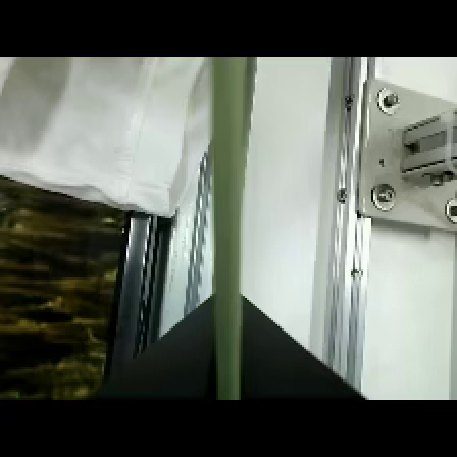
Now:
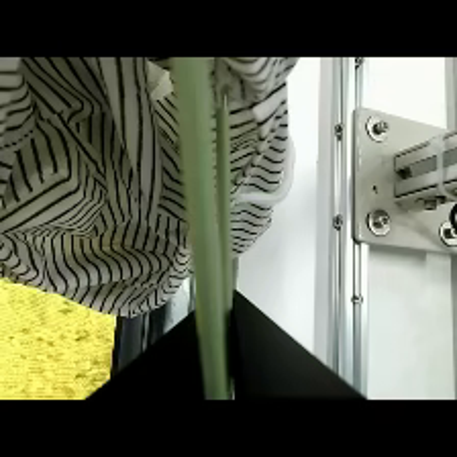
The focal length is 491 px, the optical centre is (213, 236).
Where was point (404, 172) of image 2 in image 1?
[413, 146]
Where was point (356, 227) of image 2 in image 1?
[360, 201]
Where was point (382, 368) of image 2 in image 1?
[378, 342]
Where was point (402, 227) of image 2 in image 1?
[408, 203]
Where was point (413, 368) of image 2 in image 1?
[409, 343]
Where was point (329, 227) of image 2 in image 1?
[333, 200]
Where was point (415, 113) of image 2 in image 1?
[429, 86]
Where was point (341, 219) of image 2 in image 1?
[346, 192]
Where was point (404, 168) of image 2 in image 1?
[414, 142]
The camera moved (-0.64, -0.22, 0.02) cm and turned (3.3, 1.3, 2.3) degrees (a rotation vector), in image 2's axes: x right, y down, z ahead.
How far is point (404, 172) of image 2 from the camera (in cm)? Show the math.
In image 1: (413, 146)
Lens distortion: small
Without the rotation = (413, 146) rotated by (-3.3, -1.3, -2.3) degrees = (395, 168)
Disparity in x = 395 - 404 = -9 px, too small to triangulate
Depth by eye ≈ 35.1 cm
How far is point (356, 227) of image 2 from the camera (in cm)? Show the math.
In image 1: (360, 201)
Lens distortion: small
Without the rotation = (360, 201) rotated by (-3.3, -1.3, -2.3) degrees = (347, 224)
Disparity in x = 347 - 356 = -9 px, too small to triangulate
Depth by eye ≈ 33.8 cm
